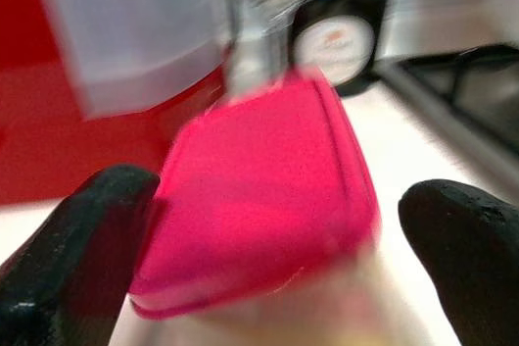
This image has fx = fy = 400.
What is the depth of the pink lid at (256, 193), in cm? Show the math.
Real size ≈ 6.0 cm
Edges: (150, 236), (360, 153)
Size in the image = √((360 - 150)² + (236 - 153)²) = 226 px
Depth = focal length × real size / size in the image = 400 × 6.0 / 226 = 10.6 cm
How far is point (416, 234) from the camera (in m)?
0.096
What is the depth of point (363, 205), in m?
0.089
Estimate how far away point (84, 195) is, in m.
0.076
